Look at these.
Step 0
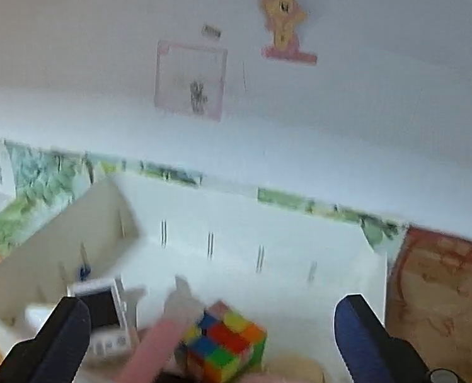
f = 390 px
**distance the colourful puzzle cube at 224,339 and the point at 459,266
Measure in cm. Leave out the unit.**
26.2

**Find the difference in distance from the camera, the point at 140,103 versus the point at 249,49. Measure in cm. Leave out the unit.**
6.0

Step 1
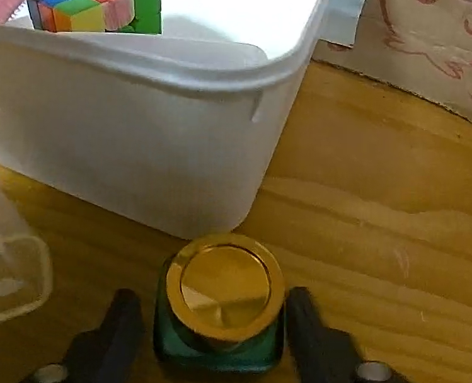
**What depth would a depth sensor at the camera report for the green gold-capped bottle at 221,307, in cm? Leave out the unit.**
9.3

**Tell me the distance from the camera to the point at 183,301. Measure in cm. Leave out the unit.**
9.2

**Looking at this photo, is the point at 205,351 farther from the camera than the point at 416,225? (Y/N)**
N

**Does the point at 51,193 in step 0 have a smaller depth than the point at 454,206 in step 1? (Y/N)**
N

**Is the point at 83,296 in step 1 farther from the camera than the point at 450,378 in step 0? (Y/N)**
Y

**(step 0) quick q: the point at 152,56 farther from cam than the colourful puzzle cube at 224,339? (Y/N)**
Y

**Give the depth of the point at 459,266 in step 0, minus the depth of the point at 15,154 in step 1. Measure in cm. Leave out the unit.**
21.8

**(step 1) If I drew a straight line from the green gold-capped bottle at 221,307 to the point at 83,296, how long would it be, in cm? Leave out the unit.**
6.7

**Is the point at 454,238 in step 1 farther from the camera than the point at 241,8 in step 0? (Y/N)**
N

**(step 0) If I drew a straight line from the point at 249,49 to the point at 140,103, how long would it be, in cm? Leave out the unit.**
13.3

